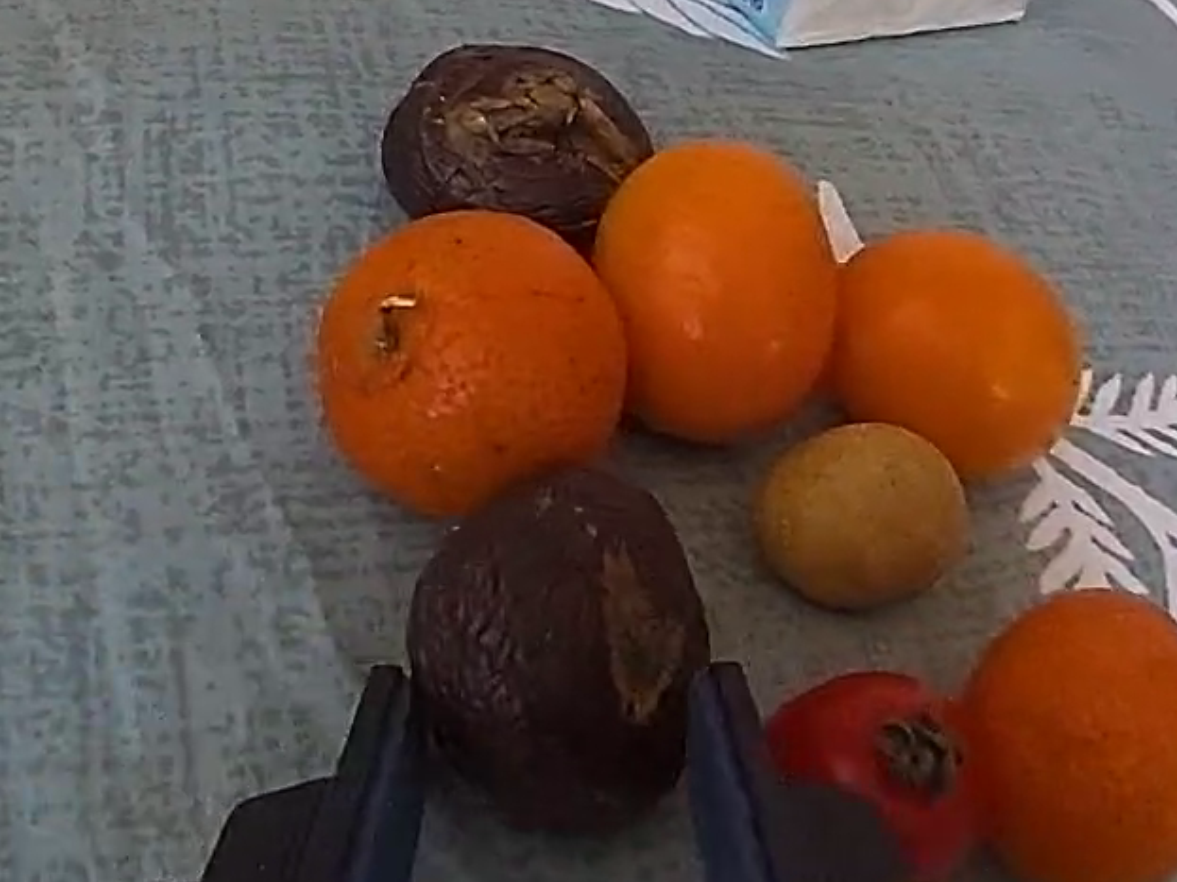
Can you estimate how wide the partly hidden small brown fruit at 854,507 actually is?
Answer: About 2.9 centimeters
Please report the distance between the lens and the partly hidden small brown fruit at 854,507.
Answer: About 14.6 centimeters
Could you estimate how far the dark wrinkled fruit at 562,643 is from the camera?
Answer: About 11.3 centimeters
